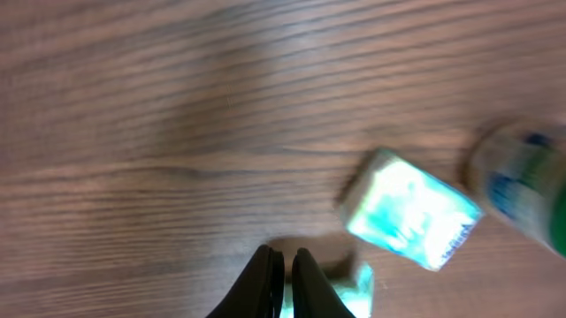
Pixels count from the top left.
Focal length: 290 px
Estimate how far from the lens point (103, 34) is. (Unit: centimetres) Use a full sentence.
The estimated depth of point (103, 34) from the camera is 14.8 centimetres.
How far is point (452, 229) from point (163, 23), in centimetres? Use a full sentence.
Measured point to point, point (452, 229) and point (163, 23) are 20.2 centimetres apart.
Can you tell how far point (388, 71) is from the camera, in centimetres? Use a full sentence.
The camera is separated from point (388, 71) by 16.8 centimetres.
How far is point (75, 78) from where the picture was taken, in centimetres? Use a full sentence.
The range from the camera to point (75, 78) is 15.3 centimetres.
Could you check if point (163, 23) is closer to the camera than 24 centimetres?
Yep.
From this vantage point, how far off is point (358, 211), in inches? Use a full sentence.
Point (358, 211) sits 6.5 inches from the camera.
